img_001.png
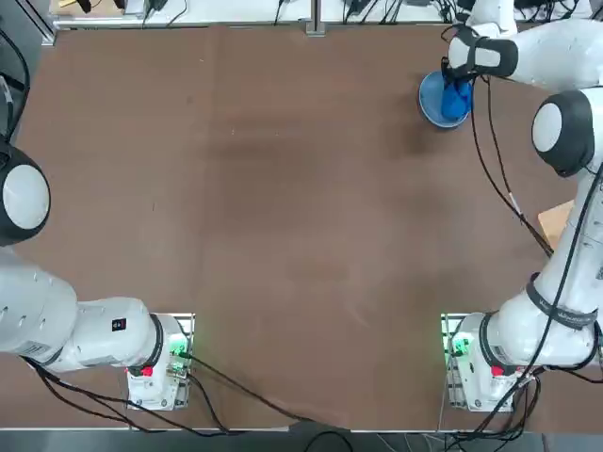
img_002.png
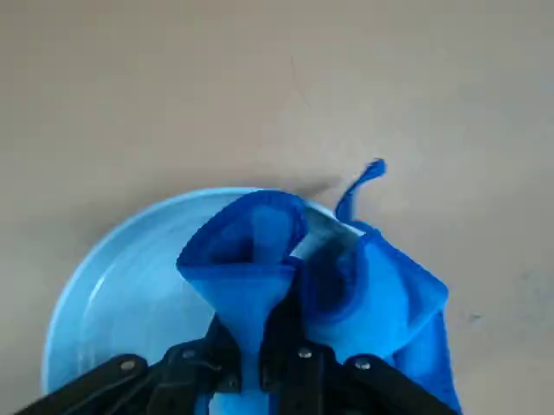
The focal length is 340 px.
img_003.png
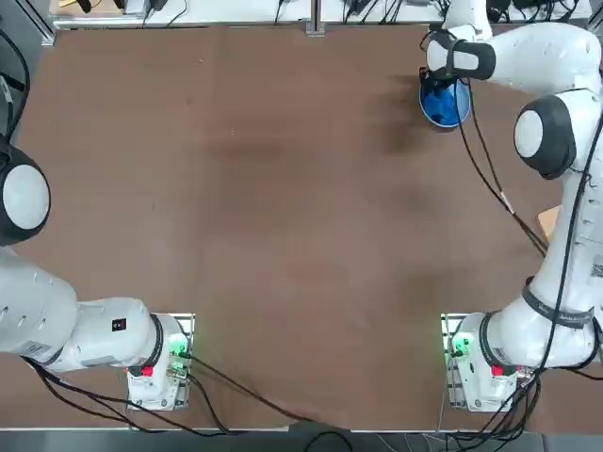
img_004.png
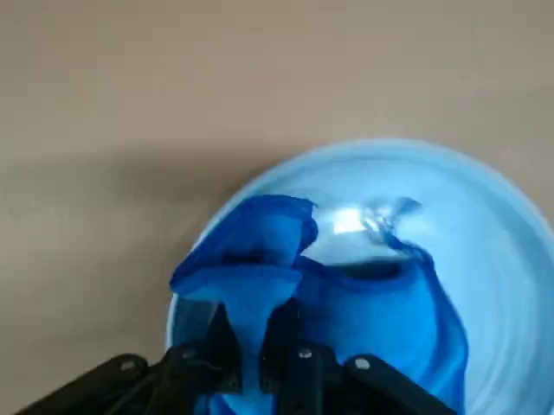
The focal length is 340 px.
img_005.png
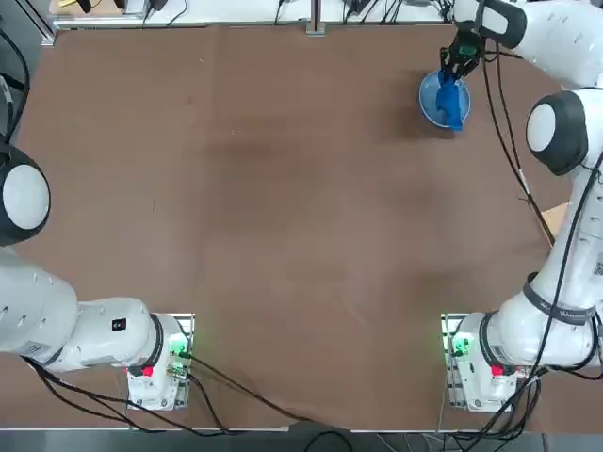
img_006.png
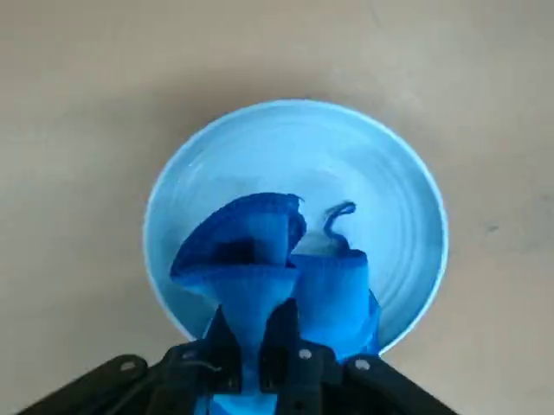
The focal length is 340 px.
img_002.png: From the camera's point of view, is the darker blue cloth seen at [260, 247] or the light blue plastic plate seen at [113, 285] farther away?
It's the light blue plastic plate.
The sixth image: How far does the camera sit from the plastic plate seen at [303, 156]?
It's 22cm away.
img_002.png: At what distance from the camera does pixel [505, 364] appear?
Close to 20cm.
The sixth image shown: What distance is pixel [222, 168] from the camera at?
Pixel [222, 168] sits about 22cm away.
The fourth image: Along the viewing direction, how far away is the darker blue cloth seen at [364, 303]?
15cm or so.
